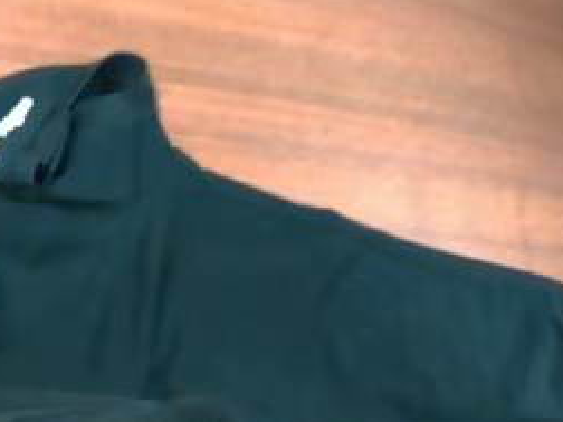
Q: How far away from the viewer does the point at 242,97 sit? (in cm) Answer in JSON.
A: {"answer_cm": 53.2}
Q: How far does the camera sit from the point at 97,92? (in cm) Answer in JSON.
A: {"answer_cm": 46.6}
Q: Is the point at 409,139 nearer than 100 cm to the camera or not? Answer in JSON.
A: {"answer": true}
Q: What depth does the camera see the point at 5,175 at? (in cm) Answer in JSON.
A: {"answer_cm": 40.5}
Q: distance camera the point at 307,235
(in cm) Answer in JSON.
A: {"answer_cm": 50.9}
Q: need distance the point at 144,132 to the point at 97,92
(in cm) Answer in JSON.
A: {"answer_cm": 4.0}
